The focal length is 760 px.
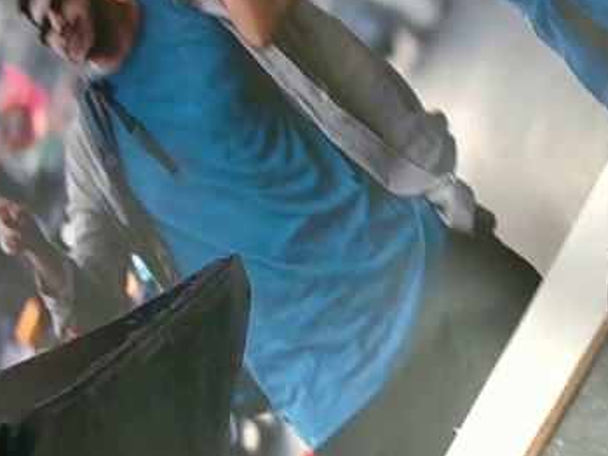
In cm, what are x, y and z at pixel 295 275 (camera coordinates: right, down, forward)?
(-0.2, 1.3, 21.8)

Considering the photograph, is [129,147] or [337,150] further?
[129,147]

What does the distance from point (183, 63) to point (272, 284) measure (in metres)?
0.073

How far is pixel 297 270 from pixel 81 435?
0.133 meters

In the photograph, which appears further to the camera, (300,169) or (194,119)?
(194,119)

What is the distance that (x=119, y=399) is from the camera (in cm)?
9.6

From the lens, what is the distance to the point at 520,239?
174 mm

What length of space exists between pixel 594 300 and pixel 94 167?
17.2 centimetres

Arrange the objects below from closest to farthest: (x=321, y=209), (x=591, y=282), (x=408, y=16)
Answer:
(x=591, y=282) < (x=408, y=16) < (x=321, y=209)

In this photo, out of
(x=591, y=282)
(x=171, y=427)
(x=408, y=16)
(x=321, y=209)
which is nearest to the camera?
(x=171, y=427)

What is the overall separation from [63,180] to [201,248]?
67 mm

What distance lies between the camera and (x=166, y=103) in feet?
0.792

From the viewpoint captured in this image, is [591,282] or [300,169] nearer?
[591,282]

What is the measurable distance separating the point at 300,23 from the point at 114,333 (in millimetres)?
122

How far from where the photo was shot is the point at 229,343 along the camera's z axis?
0.140m

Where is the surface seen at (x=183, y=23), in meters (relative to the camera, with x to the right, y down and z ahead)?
(-0.035, -0.062, 0.233)

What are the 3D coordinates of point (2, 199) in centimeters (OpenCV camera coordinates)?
(-10.9, -1.1, 30.1)

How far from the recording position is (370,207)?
200 mm

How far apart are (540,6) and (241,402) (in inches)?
5.74

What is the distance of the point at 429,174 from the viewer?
0.614 ft

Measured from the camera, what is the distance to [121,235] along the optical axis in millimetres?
262

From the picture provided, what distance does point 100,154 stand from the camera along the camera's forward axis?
0.864 ft

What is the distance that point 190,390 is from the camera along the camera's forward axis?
0.394 ft
